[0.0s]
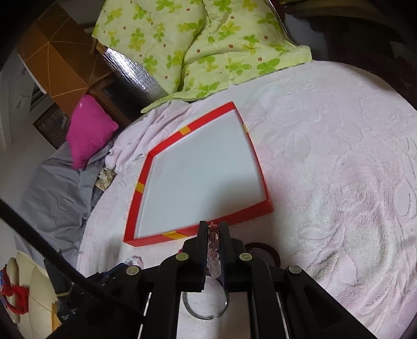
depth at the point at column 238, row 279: 7 centimeters
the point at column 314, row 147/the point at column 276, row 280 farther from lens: The point at column 314, row 147
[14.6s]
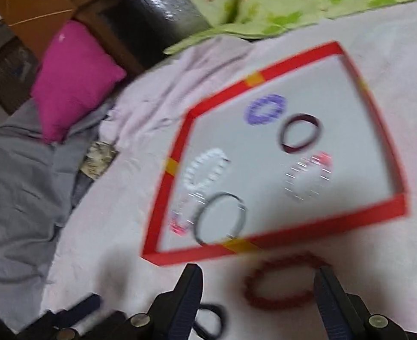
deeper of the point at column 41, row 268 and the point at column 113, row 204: The point at column 41, row 268
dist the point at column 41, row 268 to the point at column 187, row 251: 62 centimeters
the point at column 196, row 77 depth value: 54 centimeters
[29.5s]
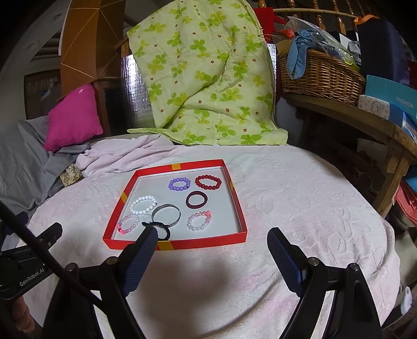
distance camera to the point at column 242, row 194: 37 centimeters
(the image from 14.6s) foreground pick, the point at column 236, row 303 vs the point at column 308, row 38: The point at column 236, row 303
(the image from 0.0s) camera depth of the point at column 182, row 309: 16 centimeters
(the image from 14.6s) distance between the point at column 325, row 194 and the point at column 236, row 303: 12 centimeters
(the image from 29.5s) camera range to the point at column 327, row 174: 44 centimeters
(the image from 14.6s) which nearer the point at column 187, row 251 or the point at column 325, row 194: The point at column 325, row 194
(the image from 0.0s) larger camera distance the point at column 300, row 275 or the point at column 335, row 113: The point at column 335, row 113
